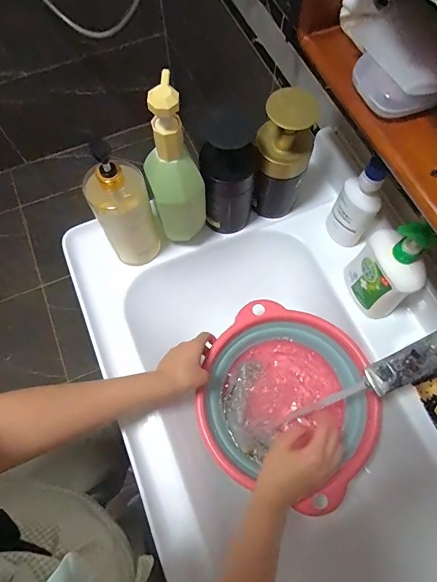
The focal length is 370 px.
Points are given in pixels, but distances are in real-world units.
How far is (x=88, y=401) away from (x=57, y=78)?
4.683ft

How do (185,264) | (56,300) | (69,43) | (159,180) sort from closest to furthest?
(159,180), (185,264), (69,43), (56,300)

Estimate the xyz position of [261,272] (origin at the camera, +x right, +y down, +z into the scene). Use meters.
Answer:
(0.082, -0.036, 0.708)

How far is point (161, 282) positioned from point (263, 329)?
0.194 m

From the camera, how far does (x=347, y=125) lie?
24.80 inches

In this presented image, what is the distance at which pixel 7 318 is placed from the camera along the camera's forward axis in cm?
154.9

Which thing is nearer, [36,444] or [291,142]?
[36,444]

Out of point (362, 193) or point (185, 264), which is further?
point (185, 264)

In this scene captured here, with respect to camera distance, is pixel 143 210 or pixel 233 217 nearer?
pixel 143 210

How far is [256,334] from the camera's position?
2.052ft

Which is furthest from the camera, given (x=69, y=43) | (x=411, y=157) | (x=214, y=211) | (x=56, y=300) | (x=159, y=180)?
(x=56, y=300)

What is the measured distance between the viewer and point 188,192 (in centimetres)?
48.5

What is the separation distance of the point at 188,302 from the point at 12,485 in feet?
1.275

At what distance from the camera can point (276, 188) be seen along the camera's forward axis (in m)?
0.581

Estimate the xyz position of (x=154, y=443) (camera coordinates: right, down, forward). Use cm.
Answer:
(-8.9, 21.1, 51.5)

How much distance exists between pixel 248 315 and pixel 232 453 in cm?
21.5

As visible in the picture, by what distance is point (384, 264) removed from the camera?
486 mm

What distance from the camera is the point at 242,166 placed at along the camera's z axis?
0.516 m

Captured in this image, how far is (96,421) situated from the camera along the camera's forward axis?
1.354 ft

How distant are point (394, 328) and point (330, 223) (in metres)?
0.199

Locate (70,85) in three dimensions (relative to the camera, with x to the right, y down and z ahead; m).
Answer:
(-0.579, -0.803, 1.451)

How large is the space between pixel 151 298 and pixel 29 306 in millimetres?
1139

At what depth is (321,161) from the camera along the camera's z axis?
0.657 m
